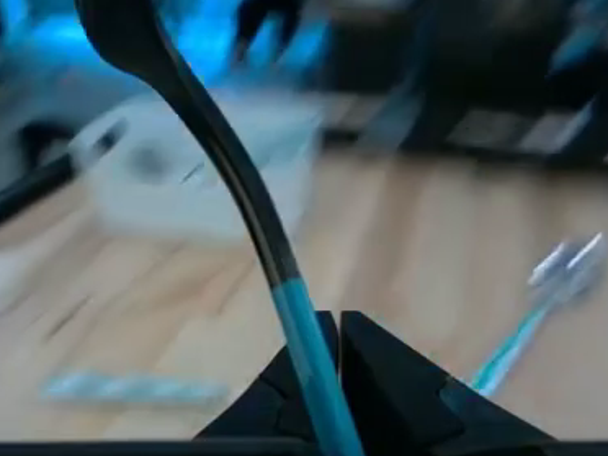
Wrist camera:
Q1. What's the depth to point (62, 433)?
A) 554 millimetres B) 275 millimetres C) 1117 millimetres
A1. B

Q2. Which is the closer of the two, point (54, 100) or point (51, 146)?
A) point (51, 146) B) point (54, 100)
A2. A

Q3. Guess how far point (358, 288) is from the lens.
A) 236 millimetres B) 393 millimetres
A3. B

Q4. I want to know how far point (527, 259) is from the camera.
A) 228 millimetres B) 121 millimetres C) 429 millimetres
A4. C

Q5. distance camera point (458, 229)
A) 194 millimetres B) 471 millimetres C) 302 millimetres D) 732 millimetres
A5. B

Q6. What distance is point (26, 178) from the camera at?
A) 519 millimetres B) 1100 millimetres
A6. A

